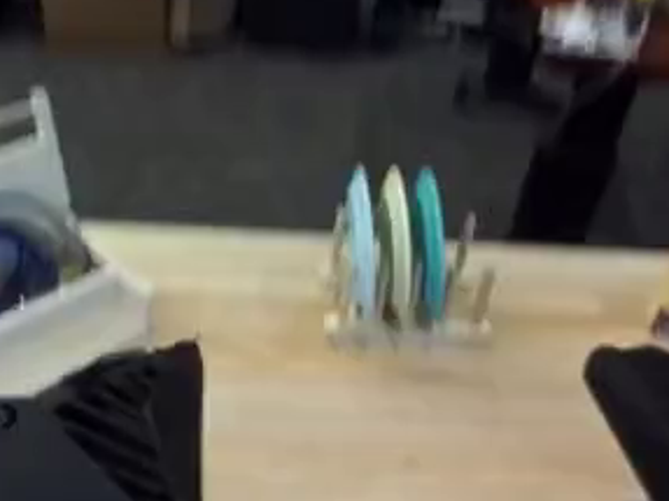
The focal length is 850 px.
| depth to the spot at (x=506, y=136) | 2.89m |
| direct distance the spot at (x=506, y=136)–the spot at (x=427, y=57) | 0.64m |
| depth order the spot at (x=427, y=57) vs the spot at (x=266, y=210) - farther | the spot at (x=427, y=57) |
